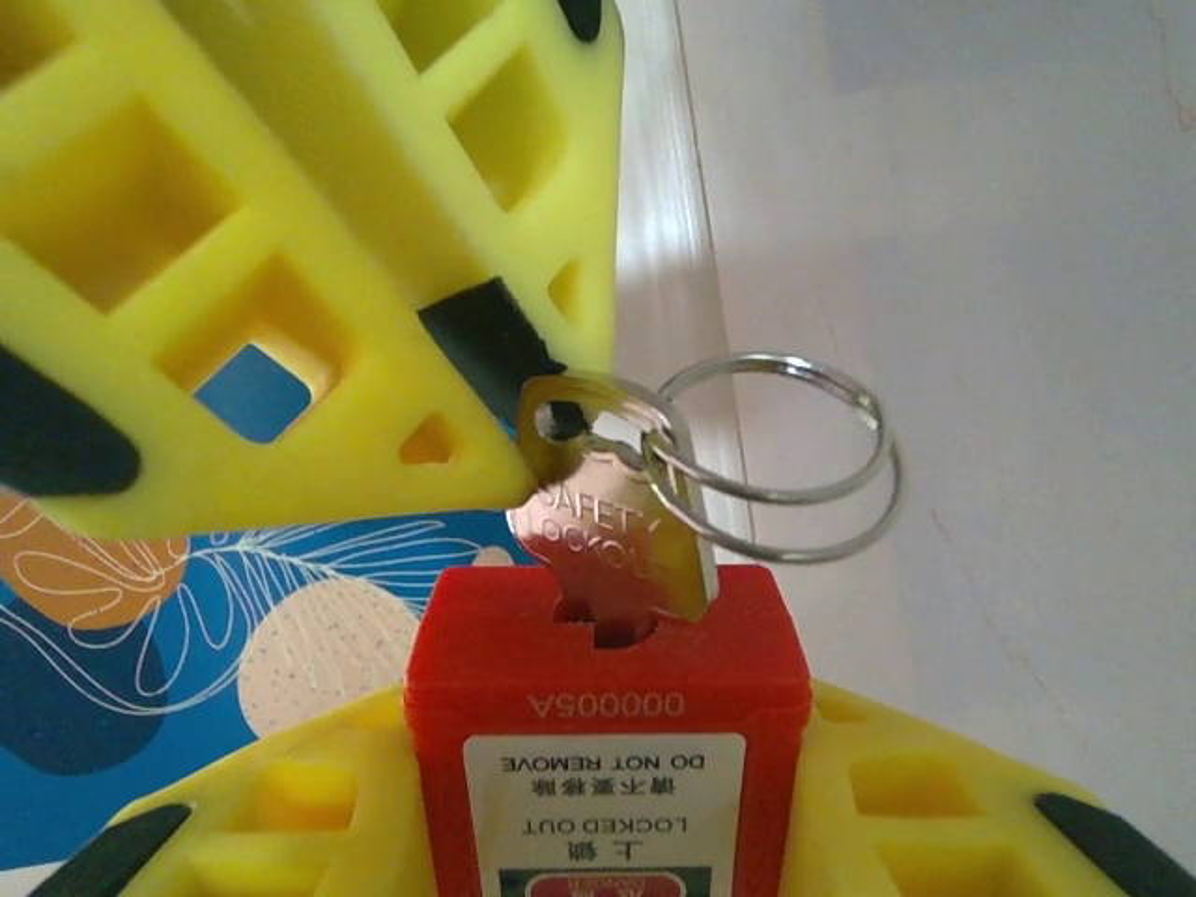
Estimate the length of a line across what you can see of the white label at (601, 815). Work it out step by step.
Physical size ≈ 2.5 cm
Edge pixels: (473, 815), (737, 815)
Apparent size = 737 - 473 = 264 px
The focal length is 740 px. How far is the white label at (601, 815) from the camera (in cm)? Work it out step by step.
Depth = focal length * physical size / apparent size = 740 * 2.5 / 264 = 7.0 cm
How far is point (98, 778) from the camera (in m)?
0.606
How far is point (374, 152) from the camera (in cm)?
5.9
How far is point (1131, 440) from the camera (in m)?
0.178
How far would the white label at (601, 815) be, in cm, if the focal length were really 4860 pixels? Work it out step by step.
Depth = focal length * physical size / apparent size = 4860 * 2.5 / 264 = 46.0 cm
